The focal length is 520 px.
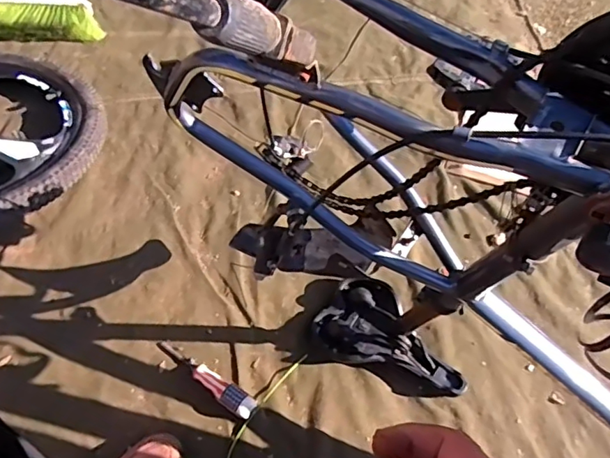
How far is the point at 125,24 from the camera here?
1171mm

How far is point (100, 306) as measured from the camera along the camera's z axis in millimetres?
870

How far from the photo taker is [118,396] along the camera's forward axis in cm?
80.5

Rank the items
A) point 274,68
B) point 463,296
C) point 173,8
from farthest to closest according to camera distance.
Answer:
point 463,296, point 274,68, point 173,8

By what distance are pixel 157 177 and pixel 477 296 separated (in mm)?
662

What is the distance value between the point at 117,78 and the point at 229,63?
2.683 feet

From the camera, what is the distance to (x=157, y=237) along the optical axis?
3.093 feet

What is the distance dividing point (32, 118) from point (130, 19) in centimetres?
31.7

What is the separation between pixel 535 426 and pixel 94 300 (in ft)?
2.39

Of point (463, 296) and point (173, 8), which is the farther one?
point (463, 296)

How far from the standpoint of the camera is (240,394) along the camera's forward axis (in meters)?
0.77

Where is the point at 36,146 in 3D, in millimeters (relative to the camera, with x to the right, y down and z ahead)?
(-477, -147, 930)

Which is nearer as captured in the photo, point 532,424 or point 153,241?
point 532,424

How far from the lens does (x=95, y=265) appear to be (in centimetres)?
91.4

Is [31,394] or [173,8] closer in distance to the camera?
[173,8]

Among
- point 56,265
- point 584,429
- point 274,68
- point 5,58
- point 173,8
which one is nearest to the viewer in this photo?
point 173,8

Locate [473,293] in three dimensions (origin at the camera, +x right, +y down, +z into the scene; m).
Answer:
(0.180, 0.069, 0.547)

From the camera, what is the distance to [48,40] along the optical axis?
1.13m

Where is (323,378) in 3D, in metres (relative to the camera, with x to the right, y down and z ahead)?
(0.029, 0.233, 0.809)

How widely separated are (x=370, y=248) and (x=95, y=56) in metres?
0.88

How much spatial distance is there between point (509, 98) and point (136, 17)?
102.6 cm

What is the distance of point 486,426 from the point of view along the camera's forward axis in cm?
76.9

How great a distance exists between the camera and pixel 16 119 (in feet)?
3.48
